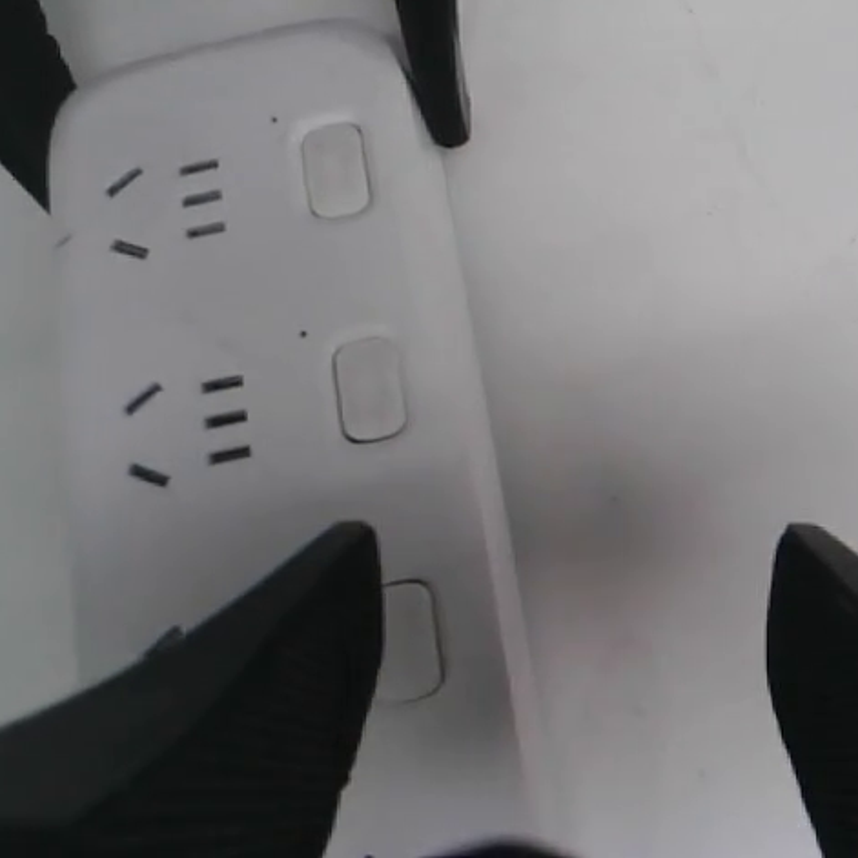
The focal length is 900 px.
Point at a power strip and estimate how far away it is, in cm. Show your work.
Location: (275, 376)
Opposite edges: (70, 489), (487, 418)
Apparent size = sqrt((487 - 70)**2 + (489 - 418)**2) = 423 px
Physical size ~ 7.2 cm
Depth = focal length * physical size / apparent size = 900 * 7.2 / 423 = 15.3 cm
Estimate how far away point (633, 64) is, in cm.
19.2
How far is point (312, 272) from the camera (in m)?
0.160
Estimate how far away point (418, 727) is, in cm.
14.2
